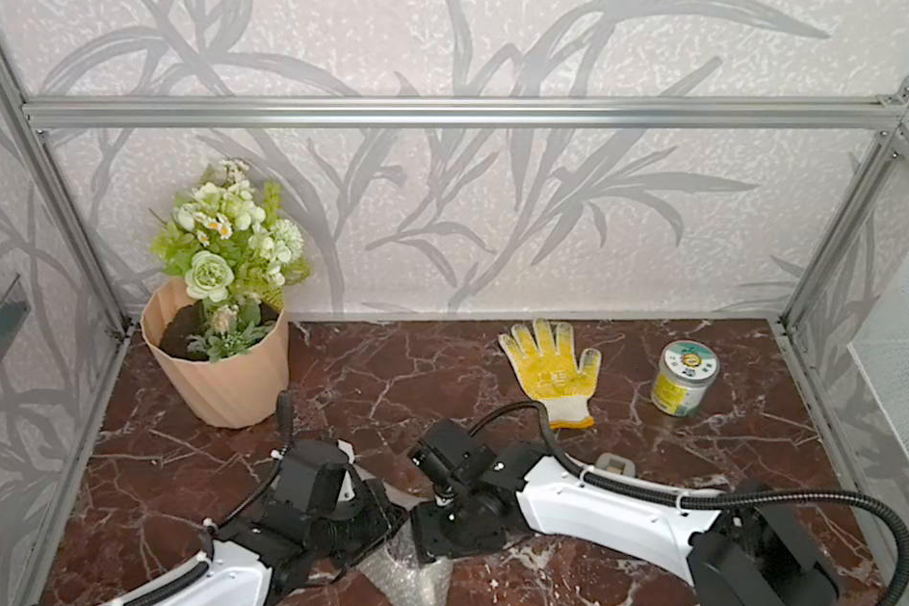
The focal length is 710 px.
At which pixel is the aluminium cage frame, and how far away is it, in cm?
(44, 118), 94.9 cm
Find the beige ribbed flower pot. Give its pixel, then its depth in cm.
(243, 392), 98.3 cm
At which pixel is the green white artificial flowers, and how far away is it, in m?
(227, 236), 0.917 m
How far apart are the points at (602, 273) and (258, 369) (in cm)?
60.6
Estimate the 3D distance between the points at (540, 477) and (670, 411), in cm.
52.5
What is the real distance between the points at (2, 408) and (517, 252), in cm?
79.8
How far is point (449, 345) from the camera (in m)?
1.199
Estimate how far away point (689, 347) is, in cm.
106.9
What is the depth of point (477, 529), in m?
0.760
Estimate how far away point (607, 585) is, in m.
0.929
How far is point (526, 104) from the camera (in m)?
0.968
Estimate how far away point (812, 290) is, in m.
1.191
